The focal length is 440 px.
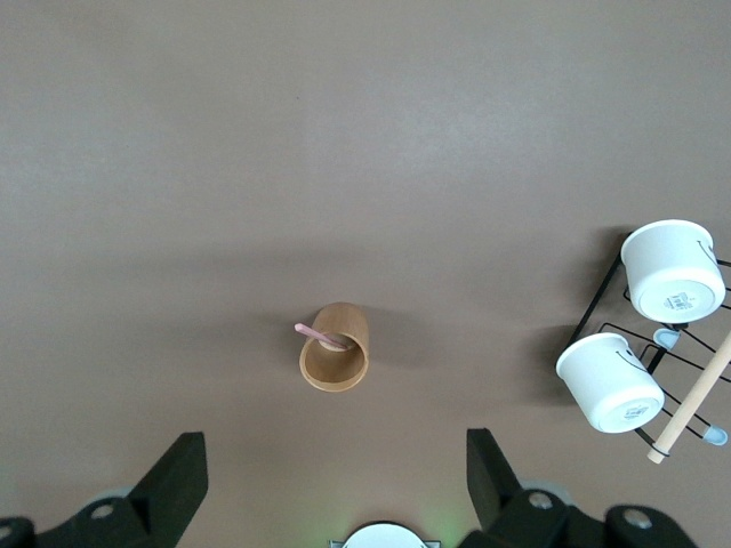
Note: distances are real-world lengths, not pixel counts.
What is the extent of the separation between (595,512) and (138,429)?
74.4cm

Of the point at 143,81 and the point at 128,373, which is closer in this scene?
the point at 143,81

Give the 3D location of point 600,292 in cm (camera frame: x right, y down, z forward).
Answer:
(32.7, 2.4, 62.0)

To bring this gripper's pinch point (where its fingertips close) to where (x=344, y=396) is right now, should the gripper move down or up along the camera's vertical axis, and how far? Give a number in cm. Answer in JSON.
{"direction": "down", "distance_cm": 12.5}

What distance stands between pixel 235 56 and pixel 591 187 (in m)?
0.506

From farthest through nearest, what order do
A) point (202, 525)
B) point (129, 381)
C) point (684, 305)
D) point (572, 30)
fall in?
point (202, 525)
point (129, 381)
point (572, 30)
point (684, 305)

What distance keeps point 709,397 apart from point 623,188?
0.346 metres

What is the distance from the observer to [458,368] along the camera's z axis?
65.9 cm

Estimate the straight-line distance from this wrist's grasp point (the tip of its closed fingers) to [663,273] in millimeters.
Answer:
455

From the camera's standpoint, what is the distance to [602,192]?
0.598 m

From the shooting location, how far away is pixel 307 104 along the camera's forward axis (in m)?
0.586

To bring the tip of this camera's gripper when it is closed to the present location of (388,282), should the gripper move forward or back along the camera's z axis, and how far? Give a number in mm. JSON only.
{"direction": "forward", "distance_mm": 471}

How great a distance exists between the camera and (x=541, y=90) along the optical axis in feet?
1.880

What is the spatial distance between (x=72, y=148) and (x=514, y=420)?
29.61 inches

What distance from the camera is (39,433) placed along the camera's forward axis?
70.7 cm

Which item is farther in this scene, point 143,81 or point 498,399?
point 498,399

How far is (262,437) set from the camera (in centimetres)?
69.5

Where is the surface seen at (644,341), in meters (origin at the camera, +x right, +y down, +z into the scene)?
(0.401, 0.096, 0.635)

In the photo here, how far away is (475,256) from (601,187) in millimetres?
191

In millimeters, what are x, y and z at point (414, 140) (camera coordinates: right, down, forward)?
(62, -181, 592)

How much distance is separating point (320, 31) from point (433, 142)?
0.204 meters

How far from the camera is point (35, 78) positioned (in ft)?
1.930

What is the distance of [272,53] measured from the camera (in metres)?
0.574

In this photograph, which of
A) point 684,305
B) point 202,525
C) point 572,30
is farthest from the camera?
point 202,525

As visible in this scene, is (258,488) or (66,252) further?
(258,488)

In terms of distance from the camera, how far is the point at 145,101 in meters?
0.591

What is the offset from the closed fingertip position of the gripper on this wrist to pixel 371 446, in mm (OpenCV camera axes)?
(17, 209, 528)
